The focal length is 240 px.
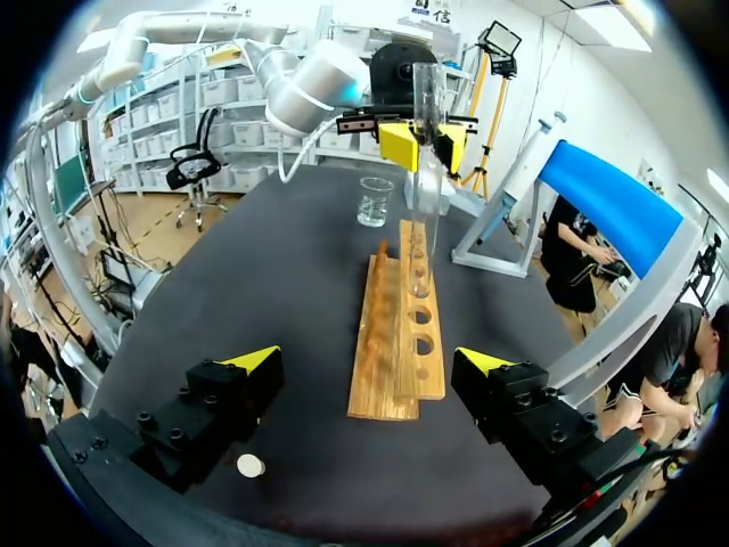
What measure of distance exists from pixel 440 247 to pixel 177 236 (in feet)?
6.740

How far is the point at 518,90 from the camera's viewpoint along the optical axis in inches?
60.42

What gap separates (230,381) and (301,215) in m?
0.442

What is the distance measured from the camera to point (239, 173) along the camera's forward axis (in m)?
1.830

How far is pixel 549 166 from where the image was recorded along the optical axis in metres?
0.225

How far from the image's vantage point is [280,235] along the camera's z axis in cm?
41.1

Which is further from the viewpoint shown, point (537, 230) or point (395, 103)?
point (537, 230)

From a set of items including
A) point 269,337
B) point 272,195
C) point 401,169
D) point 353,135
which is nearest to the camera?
point 269,337

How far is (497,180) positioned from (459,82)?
110.3 cm

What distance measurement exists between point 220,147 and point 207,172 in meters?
0.444

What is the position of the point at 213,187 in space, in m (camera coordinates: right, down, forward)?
(-1.572, -0.795, 1.972)

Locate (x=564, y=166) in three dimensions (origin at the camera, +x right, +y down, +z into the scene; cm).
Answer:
(23.3, -11.8, 19.7)

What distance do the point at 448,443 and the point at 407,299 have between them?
15.7cm

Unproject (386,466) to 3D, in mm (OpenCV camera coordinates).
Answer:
(16, 183, 162)

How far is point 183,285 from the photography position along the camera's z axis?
285 mm

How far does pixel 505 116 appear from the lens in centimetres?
174.5

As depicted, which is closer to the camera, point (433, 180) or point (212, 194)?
point (433, 180)

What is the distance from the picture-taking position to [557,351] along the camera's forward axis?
274 millimetres

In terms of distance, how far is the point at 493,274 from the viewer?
15.97 inches

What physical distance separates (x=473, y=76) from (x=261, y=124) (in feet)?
5.520

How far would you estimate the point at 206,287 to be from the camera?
29.2 centimetres

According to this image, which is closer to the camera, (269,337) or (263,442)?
(263,442)

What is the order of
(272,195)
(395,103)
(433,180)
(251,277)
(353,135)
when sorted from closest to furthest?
(433,180)
(395,103)
(251,277)
(272,195)
(353,135)
